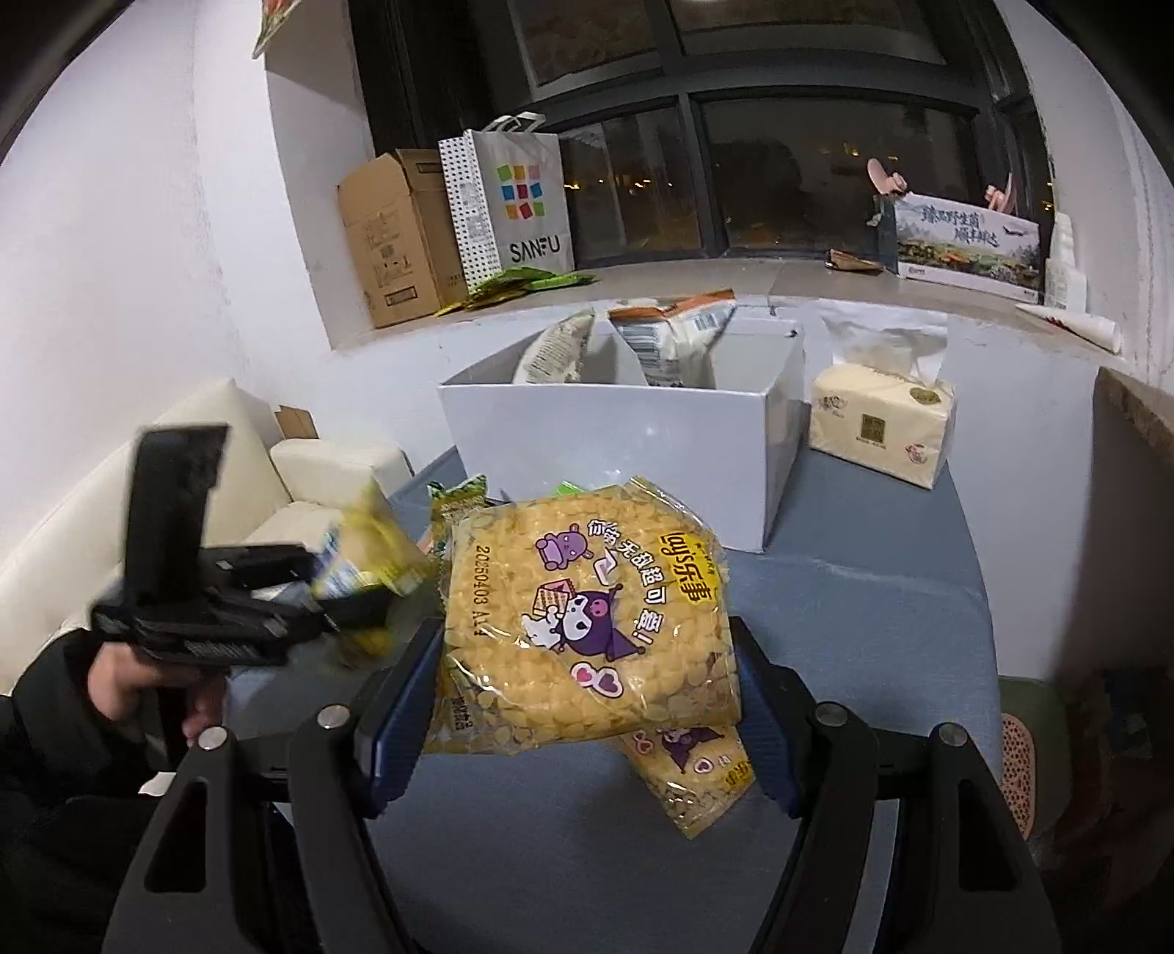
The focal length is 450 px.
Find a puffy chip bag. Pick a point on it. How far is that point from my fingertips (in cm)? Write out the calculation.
Where the fingertips would meet: at (582, 631), depth ~ 12.9 cm
Puffy chip bag: at (585, 624), depth ~ 9.7 cm
Forward = object depth - fingertip depth = 9.7 - 12.9 = -3.2 cm
Right of the fingertips ~ 0.0 cm
Down from the fingertips ~ -1.1 cm
Straight-line distance = sqrt(forward**2 + right**2 + down**2) = sqrt((-3.2)**2 + 0.0**2 + (-1.1)**2) = 3.4 cm
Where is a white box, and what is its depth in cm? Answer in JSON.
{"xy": [719, 448], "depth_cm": 26.4}
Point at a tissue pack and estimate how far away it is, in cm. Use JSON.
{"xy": [882, 422], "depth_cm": 31.1}
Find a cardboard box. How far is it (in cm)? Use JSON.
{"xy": [393, 203], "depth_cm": 71.3}
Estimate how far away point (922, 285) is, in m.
0.477
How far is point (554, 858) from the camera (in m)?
0.158
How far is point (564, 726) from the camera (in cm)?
8.7
